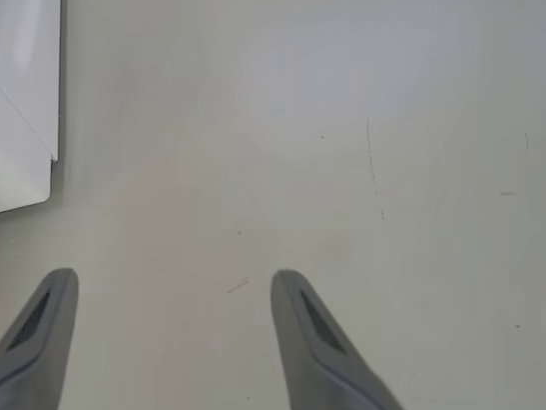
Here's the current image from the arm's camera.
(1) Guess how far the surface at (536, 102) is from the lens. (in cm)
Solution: I'd say 36.3 cm.
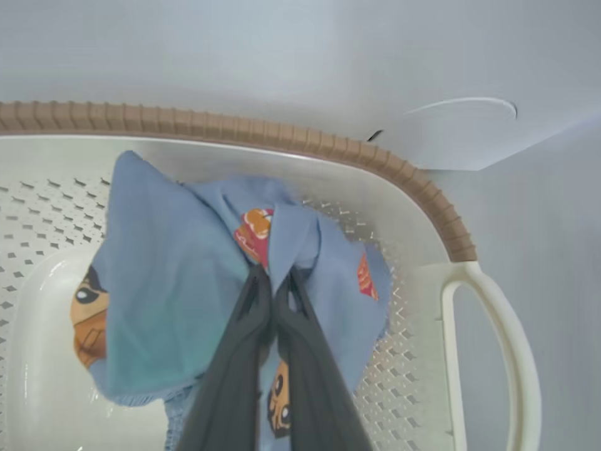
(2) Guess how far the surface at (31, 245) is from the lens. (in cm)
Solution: I'd say 17.9 cm.
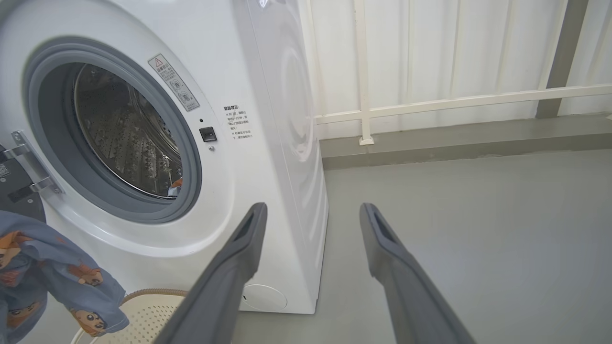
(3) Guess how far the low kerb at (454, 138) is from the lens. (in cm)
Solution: I'd say 107.5 cm.
